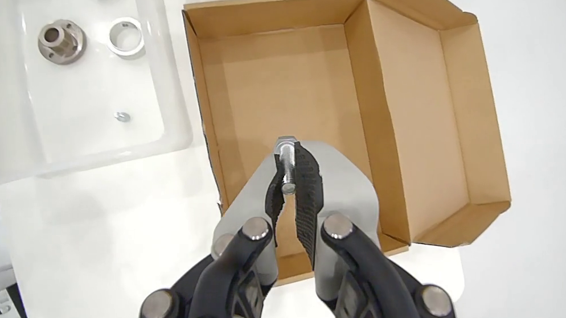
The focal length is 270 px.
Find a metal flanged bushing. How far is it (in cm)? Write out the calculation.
Pixel: (60, 40)
Opposite edges: (40, 52), (83, 32)
Span in the image = √((83 − 40)² + (52 − 32)²) = 47 px
Real span ≈ 5.5 cm
Depth = focal length × real span / span in the image = 270 × 5.5 / 47 = 31.6 cm
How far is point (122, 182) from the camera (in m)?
0.345
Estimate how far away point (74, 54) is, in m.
0.328
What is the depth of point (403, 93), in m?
0.356
